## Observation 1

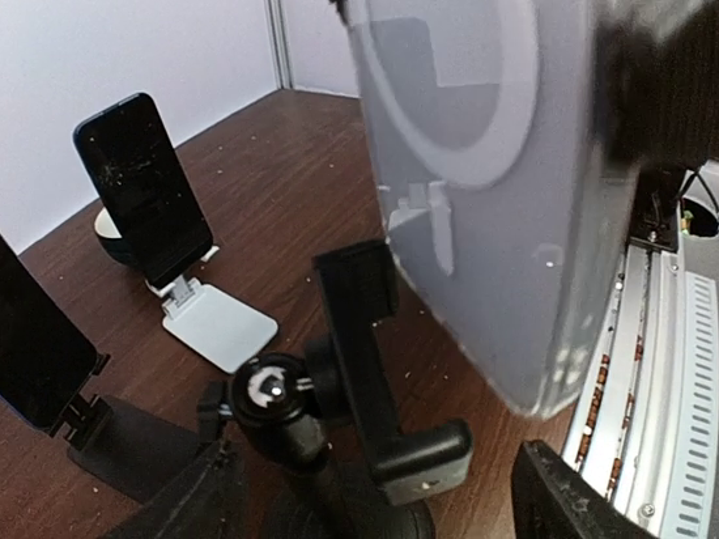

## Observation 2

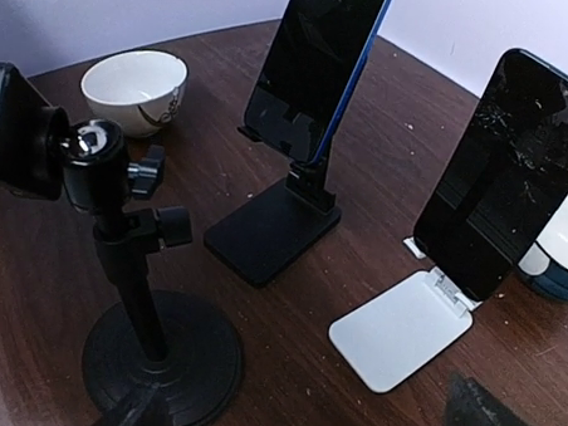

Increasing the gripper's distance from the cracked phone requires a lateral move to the left.
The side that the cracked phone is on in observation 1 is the left.
